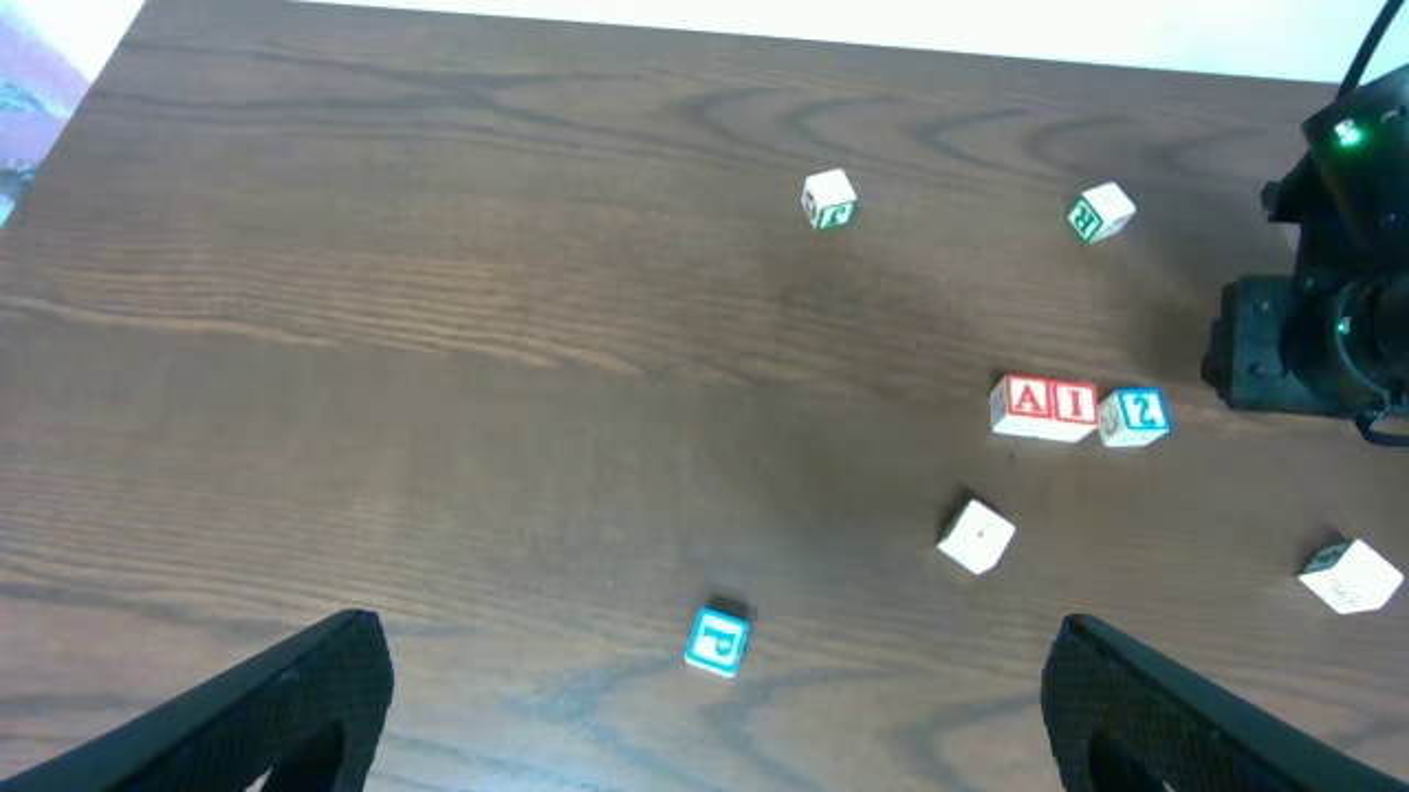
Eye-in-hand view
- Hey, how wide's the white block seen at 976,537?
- approximately 3.4 centimetres
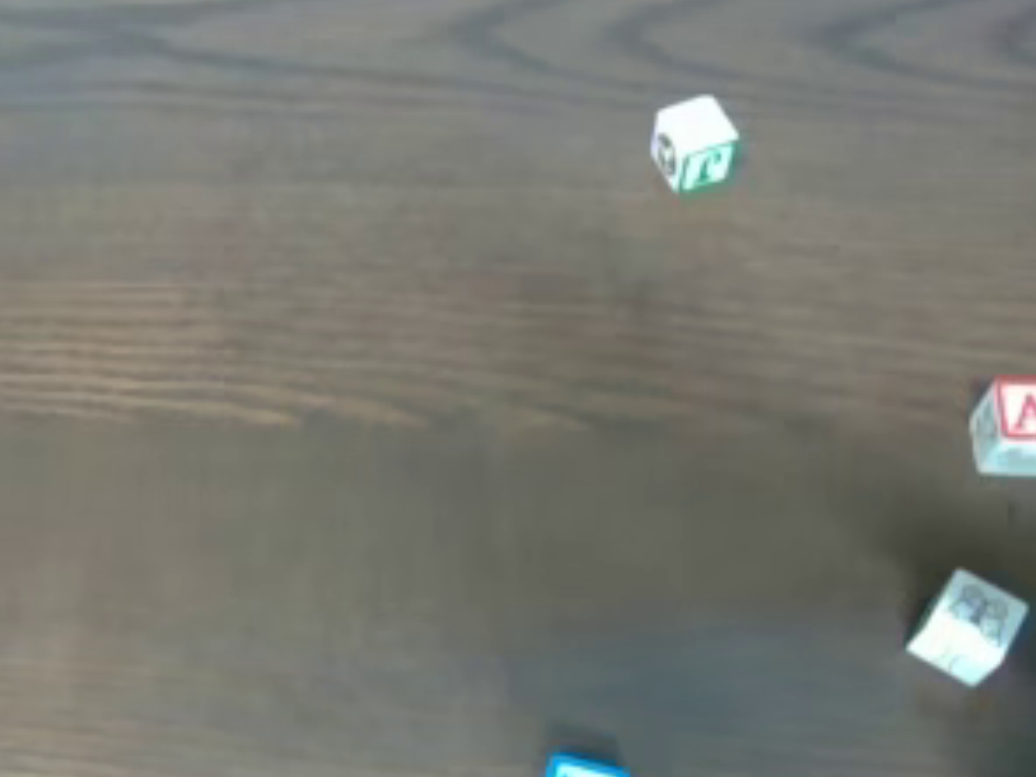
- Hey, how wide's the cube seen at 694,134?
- approximately 3.9 centimetres
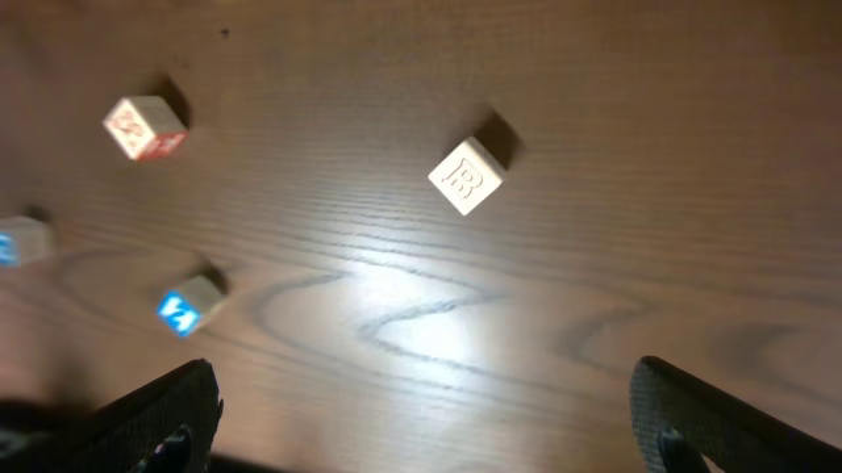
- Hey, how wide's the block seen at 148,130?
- approximately 4.1 centimetres
